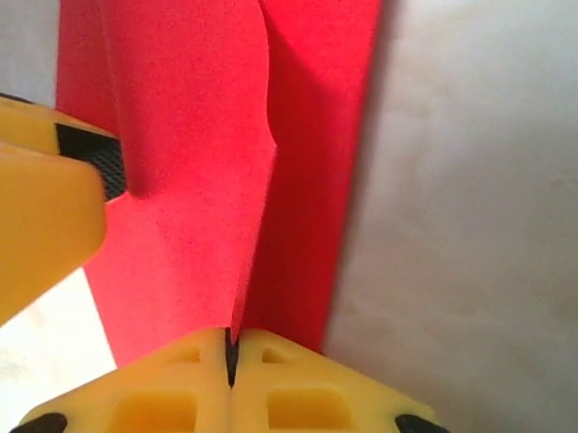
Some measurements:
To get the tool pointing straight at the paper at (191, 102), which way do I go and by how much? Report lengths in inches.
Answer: Left by 0.3 inches, then up by 1.5 inches.
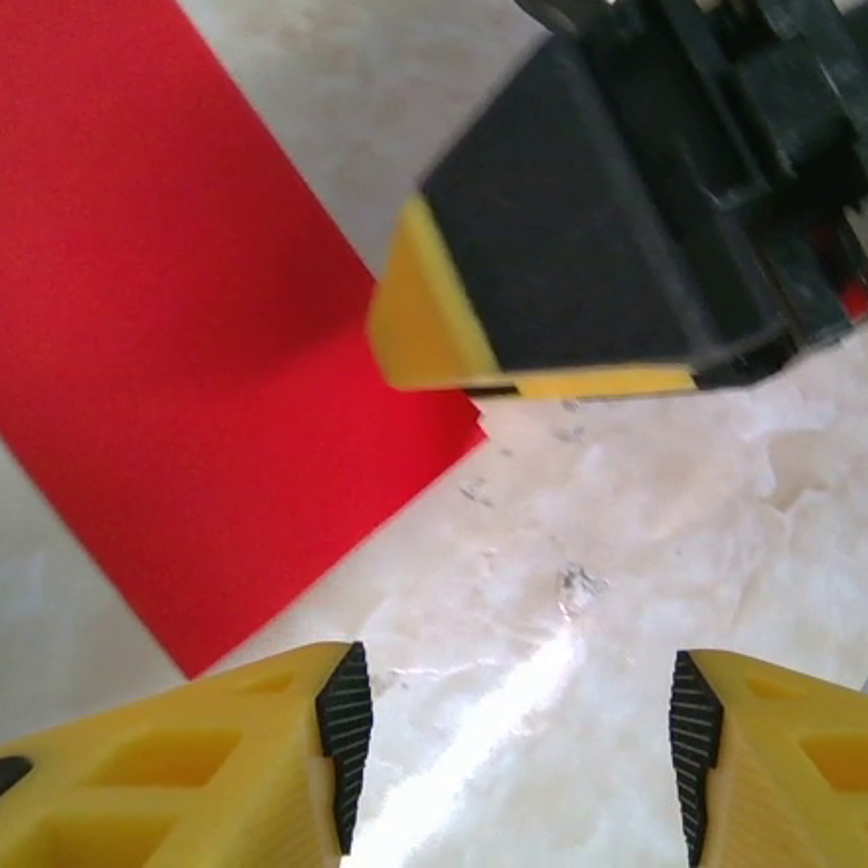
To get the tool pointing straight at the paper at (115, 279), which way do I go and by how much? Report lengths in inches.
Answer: Left by 3.8 inches, then up by 0.7 inches.
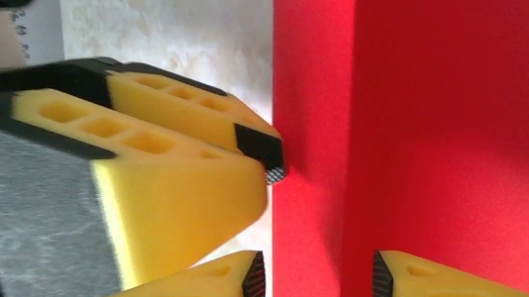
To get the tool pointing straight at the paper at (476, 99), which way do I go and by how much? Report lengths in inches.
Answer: Right by 1.9 inches, then up by 1.0 inches.
